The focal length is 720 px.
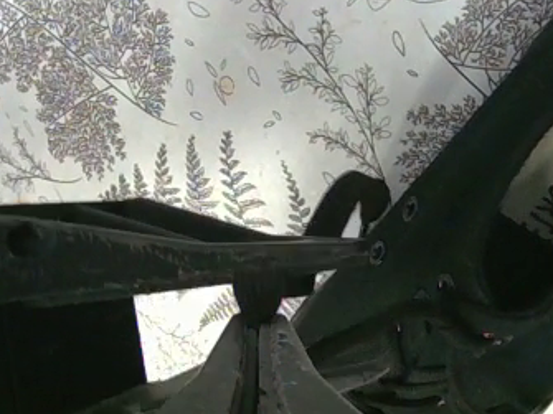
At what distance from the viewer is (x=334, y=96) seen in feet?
0.885

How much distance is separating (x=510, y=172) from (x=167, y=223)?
9.3cm

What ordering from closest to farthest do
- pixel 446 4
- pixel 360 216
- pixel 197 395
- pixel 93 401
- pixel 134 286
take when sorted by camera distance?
1. pixel 197 395
2. pixel 134 286
3. pixel 93 401
4. pixel 446 4
5. pixel 360 216

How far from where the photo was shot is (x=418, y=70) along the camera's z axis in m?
0.250

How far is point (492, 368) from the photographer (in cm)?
20.9

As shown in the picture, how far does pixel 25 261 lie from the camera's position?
5.90 inches

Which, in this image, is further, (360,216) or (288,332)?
(360,216)

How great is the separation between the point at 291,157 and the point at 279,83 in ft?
0.097

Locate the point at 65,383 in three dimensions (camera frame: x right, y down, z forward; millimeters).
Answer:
(-53, 44, 174)

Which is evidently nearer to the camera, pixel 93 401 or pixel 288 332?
pixel 288 332

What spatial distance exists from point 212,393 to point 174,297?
255 mm

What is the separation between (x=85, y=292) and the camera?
154 mm

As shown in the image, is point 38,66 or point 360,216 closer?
point 360,216

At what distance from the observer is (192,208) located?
12.74 inches

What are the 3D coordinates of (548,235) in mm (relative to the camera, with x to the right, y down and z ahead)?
(84, 9, 222)

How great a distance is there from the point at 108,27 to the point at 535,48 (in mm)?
197

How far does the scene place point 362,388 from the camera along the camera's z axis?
23.9cm

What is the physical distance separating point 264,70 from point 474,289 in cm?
13.3

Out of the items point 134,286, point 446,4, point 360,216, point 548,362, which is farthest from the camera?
point 360,216

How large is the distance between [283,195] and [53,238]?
15.2 centimetres

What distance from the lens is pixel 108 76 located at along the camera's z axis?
0.328 metres

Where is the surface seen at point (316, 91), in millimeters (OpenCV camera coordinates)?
(15, -43, 273)

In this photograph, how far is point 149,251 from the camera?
0.158 m
